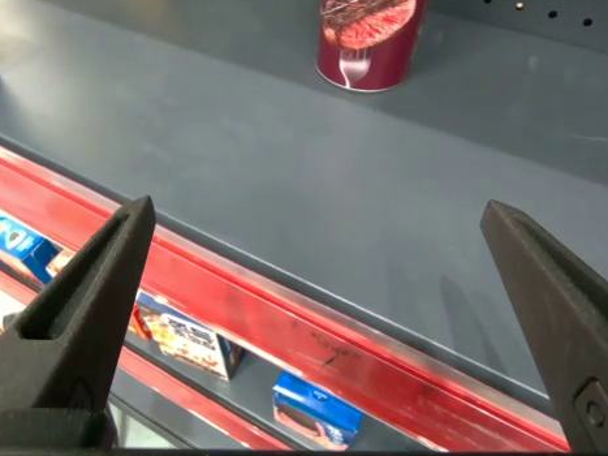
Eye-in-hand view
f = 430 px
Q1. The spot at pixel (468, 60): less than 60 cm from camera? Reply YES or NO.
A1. YES.

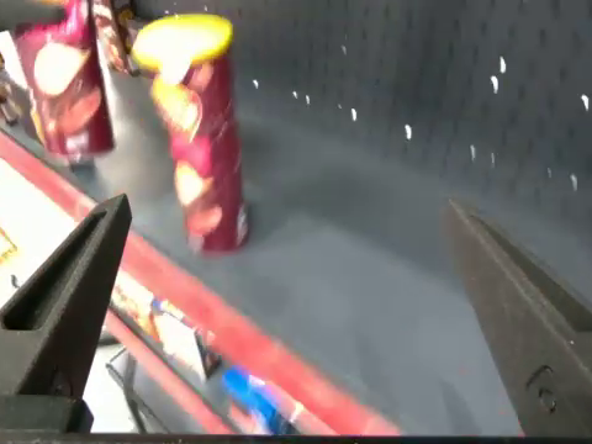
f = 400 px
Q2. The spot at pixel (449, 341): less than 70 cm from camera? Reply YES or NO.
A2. YES.

